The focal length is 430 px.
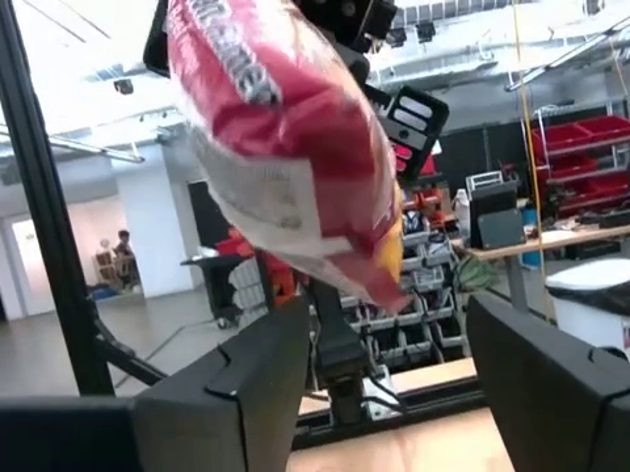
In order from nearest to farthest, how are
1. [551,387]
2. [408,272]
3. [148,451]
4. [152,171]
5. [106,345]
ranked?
[148,451], [551,387], [106,345], [408,272], [152,171]

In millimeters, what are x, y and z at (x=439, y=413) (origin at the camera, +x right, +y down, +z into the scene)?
(194, 277, 645)

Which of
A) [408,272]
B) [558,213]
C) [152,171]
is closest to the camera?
[408,272]

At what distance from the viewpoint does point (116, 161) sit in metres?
5.179

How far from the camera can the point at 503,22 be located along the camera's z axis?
14.818 feet

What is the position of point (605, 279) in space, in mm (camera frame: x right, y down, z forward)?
(1344, 203, 1855)

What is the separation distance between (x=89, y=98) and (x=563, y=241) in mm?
4548

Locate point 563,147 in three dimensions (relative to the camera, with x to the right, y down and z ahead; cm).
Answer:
(236.3, -84.3, 385.2)

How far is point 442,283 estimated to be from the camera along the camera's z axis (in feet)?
7.489

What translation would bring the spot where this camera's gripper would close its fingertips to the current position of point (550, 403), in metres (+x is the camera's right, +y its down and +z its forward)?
(0.021, 0.009, -0.041)

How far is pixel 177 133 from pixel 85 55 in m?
1.351

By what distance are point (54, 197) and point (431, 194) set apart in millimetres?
1931

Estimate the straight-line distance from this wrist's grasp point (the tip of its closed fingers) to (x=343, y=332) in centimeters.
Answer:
56.2

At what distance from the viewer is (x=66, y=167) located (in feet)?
16.890

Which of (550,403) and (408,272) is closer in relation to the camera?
(550,403)

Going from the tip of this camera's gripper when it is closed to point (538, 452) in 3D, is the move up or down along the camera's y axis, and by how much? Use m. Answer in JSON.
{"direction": "down", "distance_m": 0.019}

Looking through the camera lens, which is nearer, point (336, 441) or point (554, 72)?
point (336, 441)

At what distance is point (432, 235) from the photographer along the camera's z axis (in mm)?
2256

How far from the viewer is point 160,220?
520.5 cm

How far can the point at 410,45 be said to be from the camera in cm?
467.7

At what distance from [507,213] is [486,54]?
3.370 m

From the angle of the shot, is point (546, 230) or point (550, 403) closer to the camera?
point (550, 403)

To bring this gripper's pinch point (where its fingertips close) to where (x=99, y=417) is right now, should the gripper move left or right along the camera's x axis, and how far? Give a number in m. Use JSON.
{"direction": "left", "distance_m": 0.036}

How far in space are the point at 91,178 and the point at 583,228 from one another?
5098 millimetres

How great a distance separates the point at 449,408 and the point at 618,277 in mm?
1707

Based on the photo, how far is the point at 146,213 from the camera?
17.059 ft

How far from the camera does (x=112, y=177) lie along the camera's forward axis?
5.191 metres
